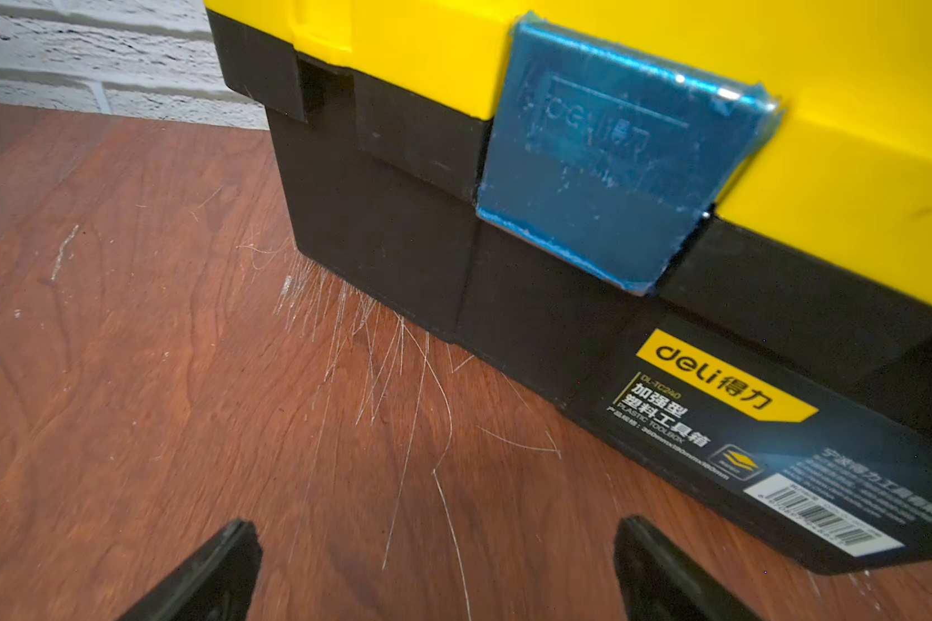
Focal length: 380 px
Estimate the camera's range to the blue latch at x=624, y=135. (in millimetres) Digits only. 101
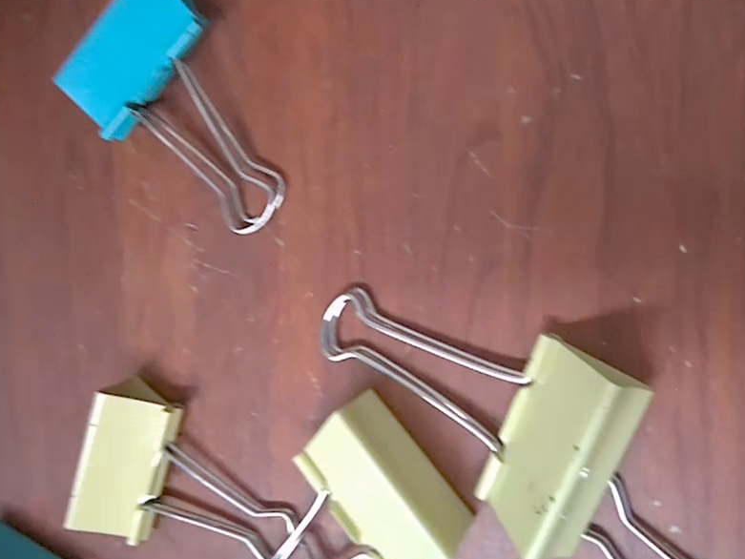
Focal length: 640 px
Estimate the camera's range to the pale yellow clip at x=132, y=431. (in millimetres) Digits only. 222
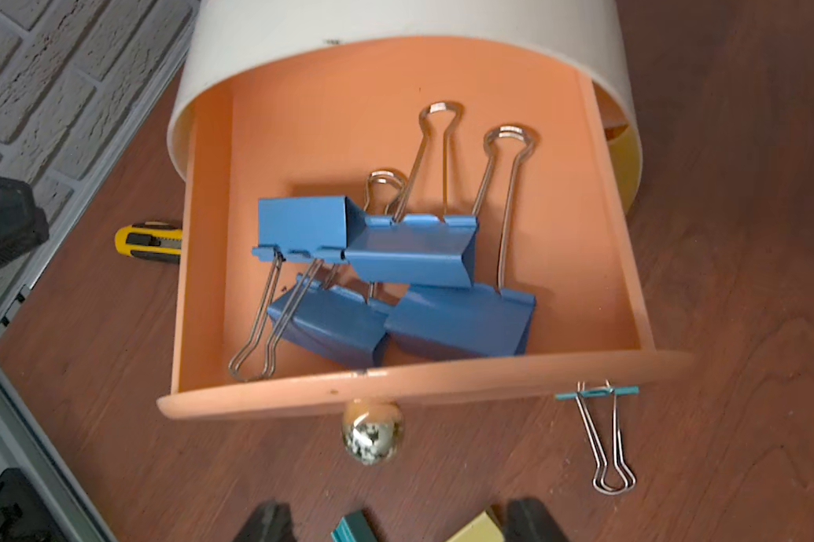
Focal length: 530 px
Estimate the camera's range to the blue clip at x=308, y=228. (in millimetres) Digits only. 231
